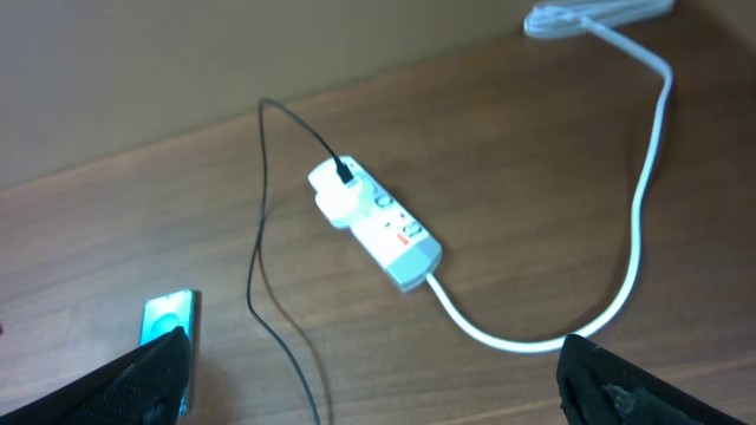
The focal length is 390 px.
> how far ahead of the gripper tips is the white adaptor at (x=360, y=208) along its axis
A. 172 mm
B. 681 mm
C. 342 mm
C.
> What left-right shift would put the TCP in line with the white adaptor at (x=360, y=208), in mm?
18 mm left
